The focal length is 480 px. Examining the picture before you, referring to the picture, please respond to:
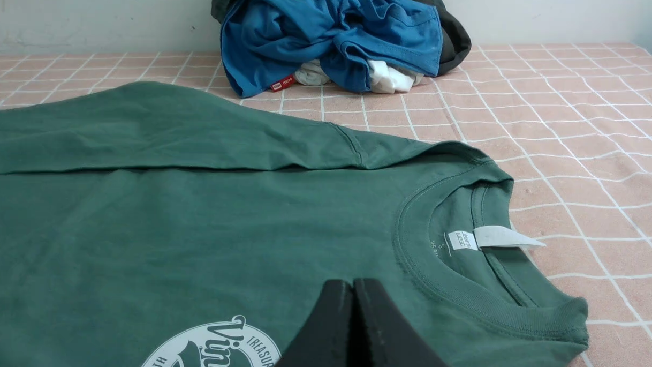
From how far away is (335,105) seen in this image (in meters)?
0.57

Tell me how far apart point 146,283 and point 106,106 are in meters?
0.29

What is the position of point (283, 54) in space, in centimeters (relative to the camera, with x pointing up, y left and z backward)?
(15.3, 5.0, -58.3)

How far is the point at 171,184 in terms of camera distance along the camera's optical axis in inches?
17.10

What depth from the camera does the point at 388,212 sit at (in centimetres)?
39.9

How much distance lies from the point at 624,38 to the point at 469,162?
490 mm

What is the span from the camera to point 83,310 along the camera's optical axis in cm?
31.6

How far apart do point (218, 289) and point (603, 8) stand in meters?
0.71

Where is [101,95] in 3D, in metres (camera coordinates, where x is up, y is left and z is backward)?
(0.102, 0.259, -0.571)

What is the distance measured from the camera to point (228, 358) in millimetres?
284

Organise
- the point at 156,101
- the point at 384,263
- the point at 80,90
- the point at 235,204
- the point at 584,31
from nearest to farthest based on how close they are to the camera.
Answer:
the point at 384,263 → the point at 235,204 → the point at 156,101 → the point at 80,90 → the point at 584,31

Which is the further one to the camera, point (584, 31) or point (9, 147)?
point (584, 31)

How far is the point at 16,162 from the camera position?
1.420ft

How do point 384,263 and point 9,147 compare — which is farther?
point 9,147

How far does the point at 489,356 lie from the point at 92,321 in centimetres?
24.3

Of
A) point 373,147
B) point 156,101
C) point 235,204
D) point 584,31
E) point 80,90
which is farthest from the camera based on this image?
point 584,31

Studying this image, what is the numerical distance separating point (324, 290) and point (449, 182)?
1.122 feet

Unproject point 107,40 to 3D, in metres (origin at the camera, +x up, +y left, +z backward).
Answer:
(0.218, 0.334, -0.756)

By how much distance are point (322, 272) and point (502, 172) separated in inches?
7.79

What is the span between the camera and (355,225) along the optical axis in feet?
1.27

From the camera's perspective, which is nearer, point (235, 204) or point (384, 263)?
point (384, 263)

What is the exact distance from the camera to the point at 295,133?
1.656 feet

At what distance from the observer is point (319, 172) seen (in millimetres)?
451
